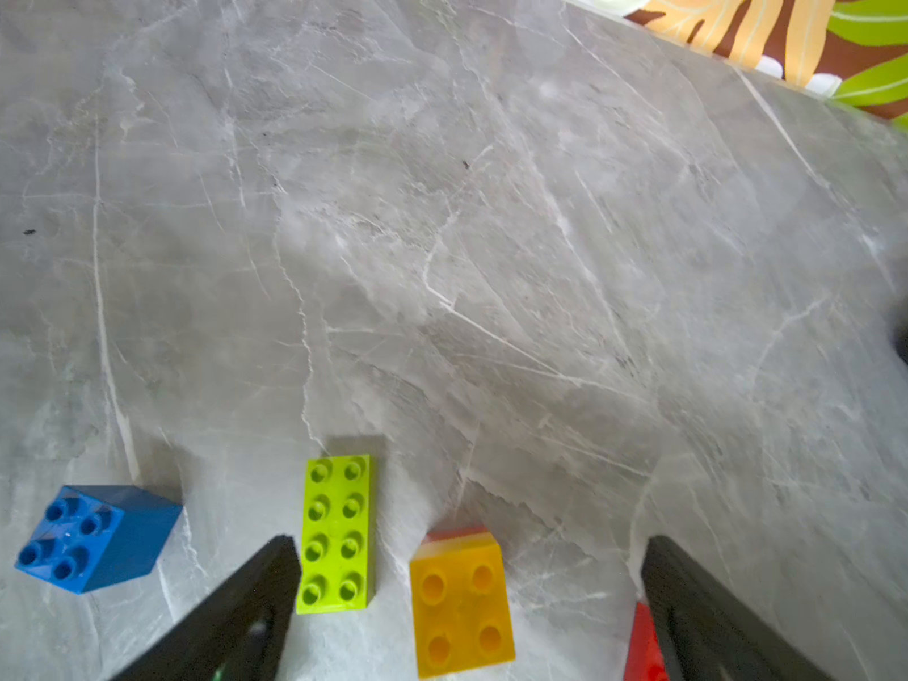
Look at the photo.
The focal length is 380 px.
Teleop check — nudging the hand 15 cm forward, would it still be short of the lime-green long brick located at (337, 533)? No
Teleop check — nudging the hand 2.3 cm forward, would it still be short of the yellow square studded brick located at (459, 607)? No
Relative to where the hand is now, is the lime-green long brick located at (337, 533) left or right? Left
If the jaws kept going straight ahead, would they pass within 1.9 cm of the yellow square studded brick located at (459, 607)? No
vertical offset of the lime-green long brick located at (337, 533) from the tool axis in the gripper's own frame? Down 7.1 cm
